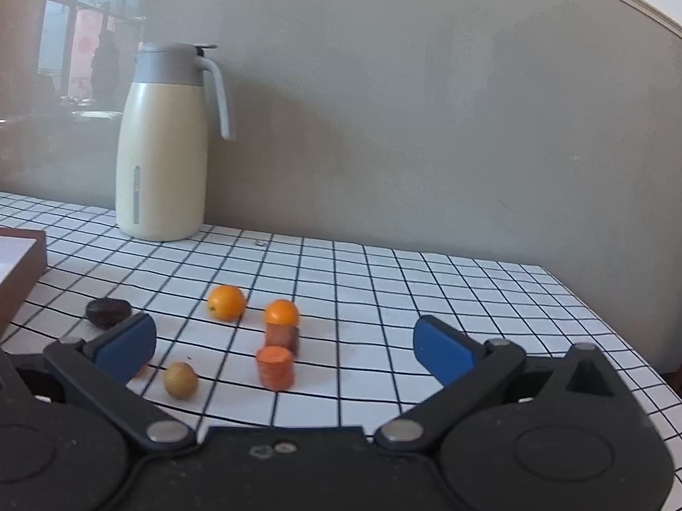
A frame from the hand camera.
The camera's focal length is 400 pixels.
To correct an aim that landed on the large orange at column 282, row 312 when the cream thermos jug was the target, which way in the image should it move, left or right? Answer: left
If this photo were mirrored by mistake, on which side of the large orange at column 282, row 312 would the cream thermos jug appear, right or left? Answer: right
